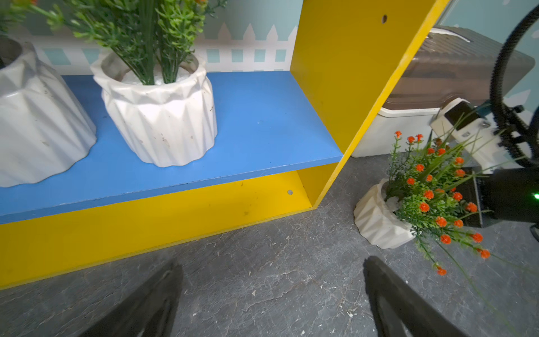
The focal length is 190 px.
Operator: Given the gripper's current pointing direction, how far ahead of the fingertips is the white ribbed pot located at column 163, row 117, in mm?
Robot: 89
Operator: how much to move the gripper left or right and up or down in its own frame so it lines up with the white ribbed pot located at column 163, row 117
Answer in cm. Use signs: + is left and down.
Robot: [8.8, -5.0]
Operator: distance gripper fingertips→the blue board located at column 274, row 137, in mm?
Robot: 165
